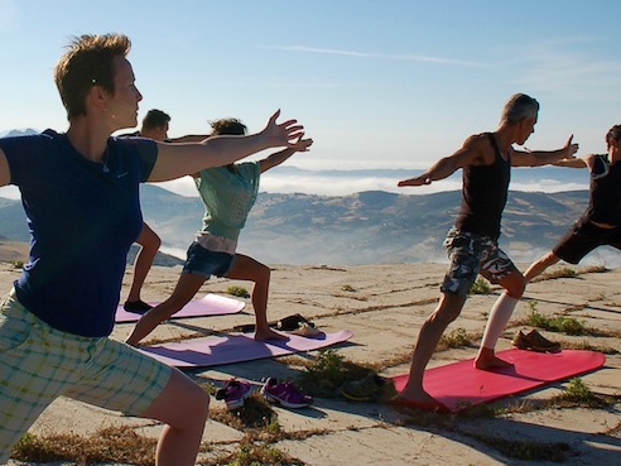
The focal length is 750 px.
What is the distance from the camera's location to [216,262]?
6678 millimetres

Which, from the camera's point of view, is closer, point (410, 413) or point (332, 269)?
point (410, 413)

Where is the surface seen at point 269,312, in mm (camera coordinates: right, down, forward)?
(-504, 961, 9181)

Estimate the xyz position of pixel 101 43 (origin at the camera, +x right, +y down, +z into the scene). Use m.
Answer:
(-0.79, -0.71, 2.76)

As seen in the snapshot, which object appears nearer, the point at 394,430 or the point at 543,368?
the point at 394,430

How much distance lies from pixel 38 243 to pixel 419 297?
836 cm

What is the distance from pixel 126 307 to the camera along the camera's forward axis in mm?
8616

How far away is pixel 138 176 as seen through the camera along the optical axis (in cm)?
288

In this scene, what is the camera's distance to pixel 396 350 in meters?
7.30

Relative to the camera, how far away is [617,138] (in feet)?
28.5

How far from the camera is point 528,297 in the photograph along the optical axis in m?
10.8

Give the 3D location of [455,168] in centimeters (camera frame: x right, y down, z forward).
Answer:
(98, -44, 519)

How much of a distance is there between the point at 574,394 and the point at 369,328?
2.86 metres

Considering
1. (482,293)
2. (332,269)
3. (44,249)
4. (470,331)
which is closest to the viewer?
(44,249)

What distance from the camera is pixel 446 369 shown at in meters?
6.56

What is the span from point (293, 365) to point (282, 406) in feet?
4.18

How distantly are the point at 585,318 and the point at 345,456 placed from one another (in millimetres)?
5656

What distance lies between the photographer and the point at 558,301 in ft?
34.8

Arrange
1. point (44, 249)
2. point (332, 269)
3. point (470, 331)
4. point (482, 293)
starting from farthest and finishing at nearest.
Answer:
point (332, 269) → point (482, 293) → point (470, 331) → point (44, 249)

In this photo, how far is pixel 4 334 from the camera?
102 inches

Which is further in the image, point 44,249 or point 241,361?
point 241,361

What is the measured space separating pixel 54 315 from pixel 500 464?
9.53 ft

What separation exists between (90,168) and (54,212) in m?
0.21
